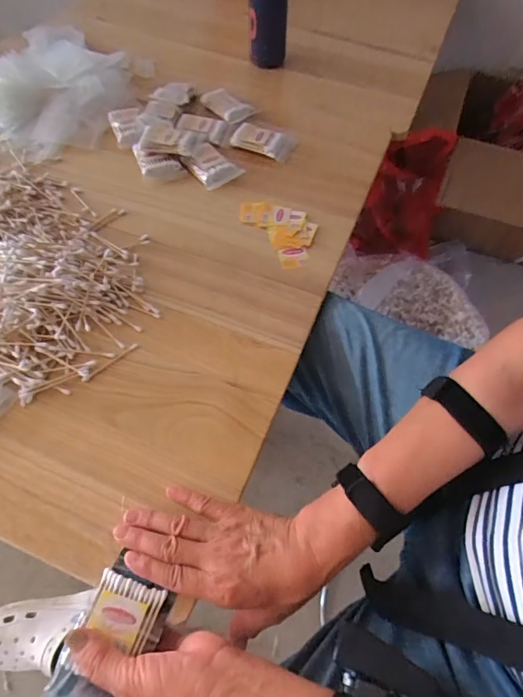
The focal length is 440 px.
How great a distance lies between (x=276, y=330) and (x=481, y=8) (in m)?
1.076

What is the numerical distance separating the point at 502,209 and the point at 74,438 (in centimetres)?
114.5

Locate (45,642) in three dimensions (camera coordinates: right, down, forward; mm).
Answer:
(-336, 459, 656)

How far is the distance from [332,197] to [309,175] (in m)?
0.053

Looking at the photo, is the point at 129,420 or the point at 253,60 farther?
the point at 253,60

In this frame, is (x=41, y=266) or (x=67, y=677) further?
(x=41, y=266)

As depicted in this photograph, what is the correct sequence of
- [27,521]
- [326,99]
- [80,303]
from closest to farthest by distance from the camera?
[27,521]
[80,303]
[326,99]

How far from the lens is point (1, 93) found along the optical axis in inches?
27.13

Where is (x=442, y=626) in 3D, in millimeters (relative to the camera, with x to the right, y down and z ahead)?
(137, 211, 327)

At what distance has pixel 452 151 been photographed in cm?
107.9

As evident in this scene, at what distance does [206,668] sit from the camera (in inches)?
11.82

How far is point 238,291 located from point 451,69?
3.076 feet

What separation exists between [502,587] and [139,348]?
402 millimetres

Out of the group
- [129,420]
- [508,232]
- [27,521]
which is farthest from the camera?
[508,232]

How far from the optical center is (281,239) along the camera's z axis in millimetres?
595

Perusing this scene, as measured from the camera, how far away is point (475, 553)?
0.334 m

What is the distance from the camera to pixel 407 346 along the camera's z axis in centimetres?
50.0

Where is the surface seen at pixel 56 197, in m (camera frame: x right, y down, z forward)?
(-0.292, -0.214, 0.620)

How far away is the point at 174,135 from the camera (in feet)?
2.158

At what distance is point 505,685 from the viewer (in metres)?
0.299

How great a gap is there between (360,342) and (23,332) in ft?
1.254

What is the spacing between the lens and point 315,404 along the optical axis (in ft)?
1.886

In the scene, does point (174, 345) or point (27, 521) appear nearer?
point (27, 521)
